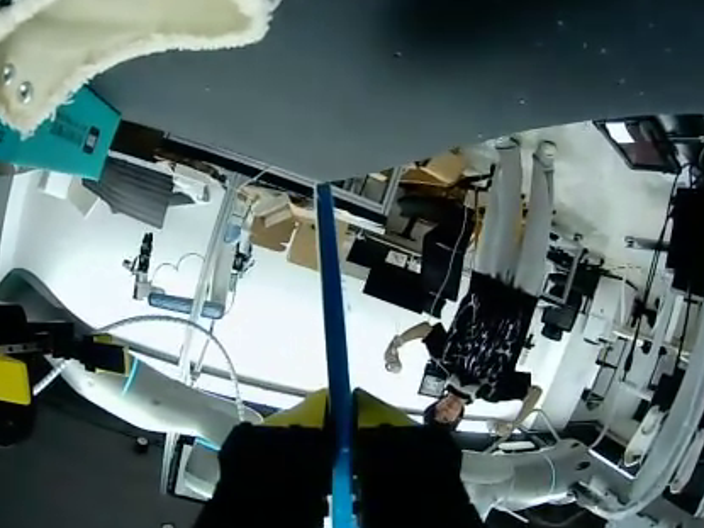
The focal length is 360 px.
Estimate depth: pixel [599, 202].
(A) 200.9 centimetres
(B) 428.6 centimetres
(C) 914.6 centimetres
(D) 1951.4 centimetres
(A)
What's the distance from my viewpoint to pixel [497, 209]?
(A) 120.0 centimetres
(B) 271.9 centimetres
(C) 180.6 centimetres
(C)
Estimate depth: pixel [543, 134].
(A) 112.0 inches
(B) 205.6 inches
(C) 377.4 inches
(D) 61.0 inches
(D)
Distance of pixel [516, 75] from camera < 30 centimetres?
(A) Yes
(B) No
(A)
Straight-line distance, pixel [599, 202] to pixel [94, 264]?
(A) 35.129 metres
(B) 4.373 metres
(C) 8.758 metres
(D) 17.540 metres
(B)
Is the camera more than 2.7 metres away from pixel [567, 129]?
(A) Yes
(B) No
(B)
